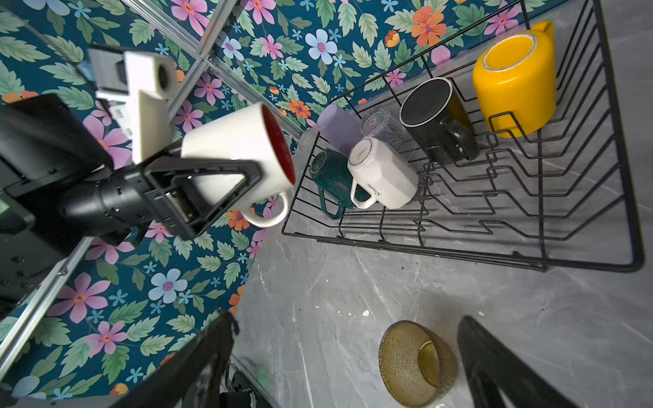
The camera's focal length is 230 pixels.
Compared with the jaws, the rack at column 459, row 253 is off to the right.
Compared with the jaws, the yellow mug at column 512, row 81 is off to the right.
Compared with the jaws, the red-inside white mug at column 236, row 149 is off to the left.
Compared with the jaws, the dark green mug at column 330, row 176 is off to the left.
In image space, the end effector points at the yellow mug at column 512, row 81 after moving up.
Only counting the approach direction, the yellow mug at column 512, row 81 is forward of the fingertip plane by 0.22 m.
Depth-wise, along the approach, the rack lies in front of the fingers by 0.18 m.
